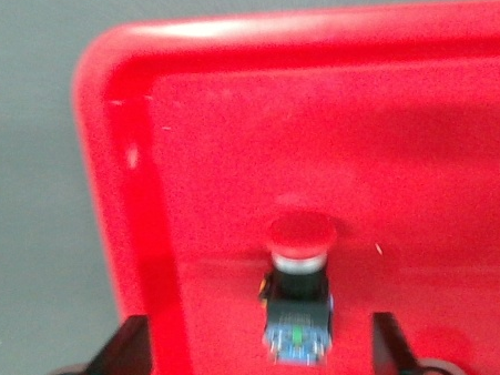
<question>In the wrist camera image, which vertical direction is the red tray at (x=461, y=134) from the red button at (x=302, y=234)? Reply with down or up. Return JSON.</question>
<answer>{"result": "up"}</answer>
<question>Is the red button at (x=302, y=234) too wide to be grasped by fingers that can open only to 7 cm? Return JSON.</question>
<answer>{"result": false}</answer>
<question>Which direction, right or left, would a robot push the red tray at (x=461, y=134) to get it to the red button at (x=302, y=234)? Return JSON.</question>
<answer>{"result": "left"}</answer>
